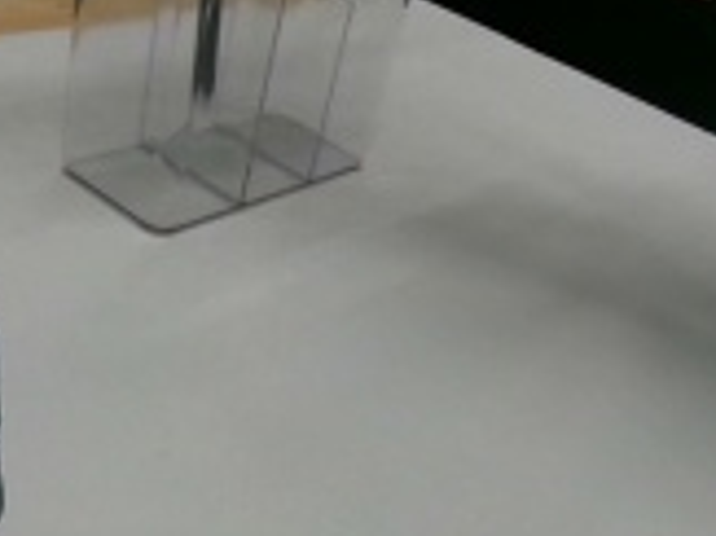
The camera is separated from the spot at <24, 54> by 45.5 centimetres.
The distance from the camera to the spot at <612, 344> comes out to 36.0 centimetres.
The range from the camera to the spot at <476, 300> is 36.5 centimetres.
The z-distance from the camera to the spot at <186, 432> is 26.7 centimetres.
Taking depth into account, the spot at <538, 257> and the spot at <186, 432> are 19.5 centimetres apart.
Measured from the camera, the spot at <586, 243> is 42.9 centimetres away.
